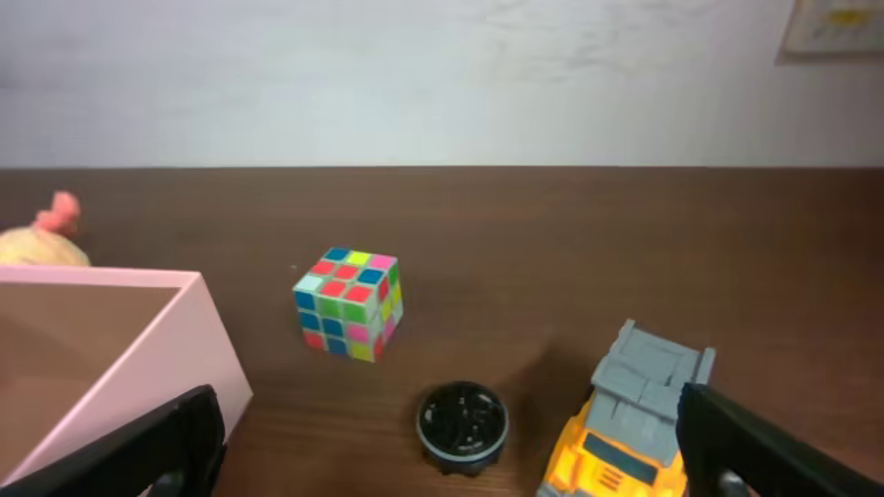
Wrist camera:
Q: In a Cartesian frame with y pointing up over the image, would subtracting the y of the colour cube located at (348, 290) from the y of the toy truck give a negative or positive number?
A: negative
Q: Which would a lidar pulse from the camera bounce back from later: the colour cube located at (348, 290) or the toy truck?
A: the colour cube
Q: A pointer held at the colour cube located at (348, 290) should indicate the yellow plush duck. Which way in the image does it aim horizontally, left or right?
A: left
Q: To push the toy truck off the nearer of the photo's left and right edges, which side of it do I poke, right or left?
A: left
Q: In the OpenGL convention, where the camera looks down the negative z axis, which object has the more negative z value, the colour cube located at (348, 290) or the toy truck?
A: the colour cube
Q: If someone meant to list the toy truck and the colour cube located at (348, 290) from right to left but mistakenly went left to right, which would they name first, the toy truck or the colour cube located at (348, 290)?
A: the colour cube
